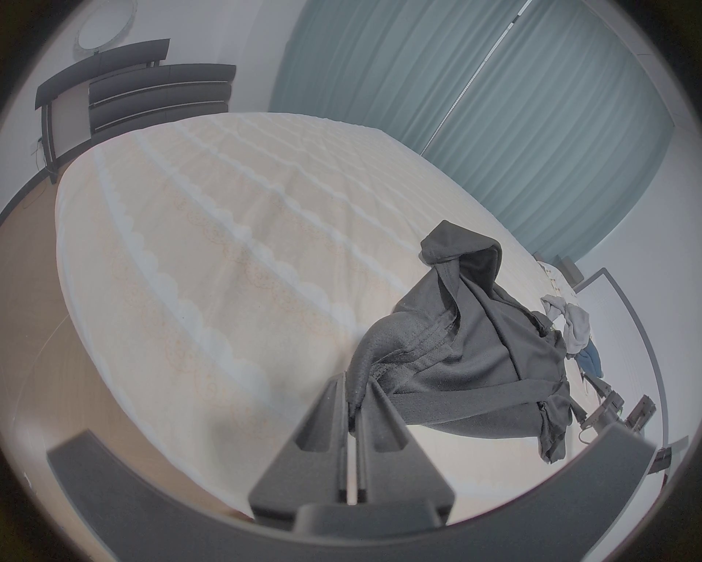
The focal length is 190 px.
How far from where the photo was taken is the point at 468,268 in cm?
25.6

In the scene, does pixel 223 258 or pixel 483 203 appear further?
pixel 483 203

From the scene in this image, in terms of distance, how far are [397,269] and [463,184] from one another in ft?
4.940

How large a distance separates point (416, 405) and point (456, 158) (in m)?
1.623

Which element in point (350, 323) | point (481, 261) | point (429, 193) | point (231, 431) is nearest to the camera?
point (231, 431)

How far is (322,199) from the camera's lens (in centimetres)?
23.1

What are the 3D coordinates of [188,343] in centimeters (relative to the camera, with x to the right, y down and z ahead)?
(-9.7, 3.8, 8.9)

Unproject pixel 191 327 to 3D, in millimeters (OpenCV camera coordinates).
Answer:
(-98, 29, 94)

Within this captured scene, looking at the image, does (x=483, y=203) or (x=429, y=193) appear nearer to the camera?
(x=429, y=193)

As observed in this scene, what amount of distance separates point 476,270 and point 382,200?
0.616ft

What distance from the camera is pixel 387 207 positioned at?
0.975 feet

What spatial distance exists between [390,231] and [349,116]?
5.429 ft

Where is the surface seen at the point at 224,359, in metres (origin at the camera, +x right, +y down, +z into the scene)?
(-0.074, 0.047, 0.095)

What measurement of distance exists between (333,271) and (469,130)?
1.596 meters

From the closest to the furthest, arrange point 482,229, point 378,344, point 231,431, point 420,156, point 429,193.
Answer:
point 231,431
point 378,344
point 429,193
point 482,229
point 420,156

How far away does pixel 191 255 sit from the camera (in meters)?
0.117

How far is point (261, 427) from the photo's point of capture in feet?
0.272

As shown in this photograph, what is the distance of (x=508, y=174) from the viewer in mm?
1024

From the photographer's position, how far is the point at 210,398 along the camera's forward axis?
3.13 inches

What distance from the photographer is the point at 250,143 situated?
253 millimetres

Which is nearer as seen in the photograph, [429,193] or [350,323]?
[350,323]

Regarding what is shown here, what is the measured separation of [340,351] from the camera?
0.430ft

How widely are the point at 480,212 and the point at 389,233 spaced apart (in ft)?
2.708
